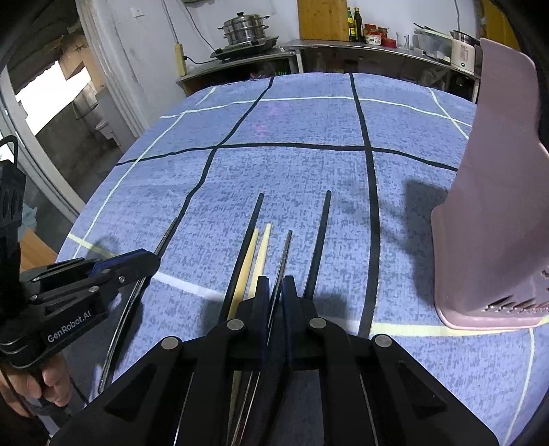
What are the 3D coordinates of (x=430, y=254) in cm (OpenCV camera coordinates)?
(10.7, 1.6, 11.4)

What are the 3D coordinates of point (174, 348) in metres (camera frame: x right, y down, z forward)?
(-0.036, 0.044, 0.063)

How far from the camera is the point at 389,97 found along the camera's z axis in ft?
0.834

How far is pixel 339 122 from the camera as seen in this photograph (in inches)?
8.51

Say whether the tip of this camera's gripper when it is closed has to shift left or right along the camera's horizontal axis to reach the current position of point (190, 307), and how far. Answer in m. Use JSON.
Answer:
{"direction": "left", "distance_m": 0.056}

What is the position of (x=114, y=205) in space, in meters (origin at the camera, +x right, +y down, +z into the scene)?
(-0.207, -0.033, 0.218)

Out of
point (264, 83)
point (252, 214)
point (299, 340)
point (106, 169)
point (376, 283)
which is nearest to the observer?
point (299, 340)

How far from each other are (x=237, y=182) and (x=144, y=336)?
0.152 meters

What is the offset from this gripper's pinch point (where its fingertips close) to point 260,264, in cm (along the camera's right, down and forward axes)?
(-0.9, -1.5, 0.7)

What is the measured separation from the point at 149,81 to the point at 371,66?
4.253ft

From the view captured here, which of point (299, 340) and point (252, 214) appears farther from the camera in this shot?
point (252, 214)

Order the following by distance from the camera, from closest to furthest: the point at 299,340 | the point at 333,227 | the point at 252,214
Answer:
the point at 299,340, the point at 333,227, the point at 252,214

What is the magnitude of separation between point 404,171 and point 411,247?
0.252 feet

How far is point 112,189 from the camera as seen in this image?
24.4 centimetres

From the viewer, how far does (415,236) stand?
123 mm

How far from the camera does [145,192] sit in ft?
0.701

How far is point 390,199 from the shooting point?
0.471 feet

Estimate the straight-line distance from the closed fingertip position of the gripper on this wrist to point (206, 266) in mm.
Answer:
52

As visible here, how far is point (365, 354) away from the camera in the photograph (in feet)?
0.208

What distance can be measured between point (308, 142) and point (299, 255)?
0.125 m

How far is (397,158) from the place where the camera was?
0.541ft

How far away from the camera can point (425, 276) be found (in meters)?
0.107

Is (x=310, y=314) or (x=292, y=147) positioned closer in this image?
(x=310, y=314)

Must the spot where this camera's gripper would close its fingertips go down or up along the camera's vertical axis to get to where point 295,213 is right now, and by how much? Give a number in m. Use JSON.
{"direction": "up", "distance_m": 0.049}

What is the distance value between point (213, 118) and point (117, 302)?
28.7 cm

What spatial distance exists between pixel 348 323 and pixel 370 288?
2.5cm

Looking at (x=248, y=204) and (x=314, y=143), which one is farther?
(x=314, y=143)
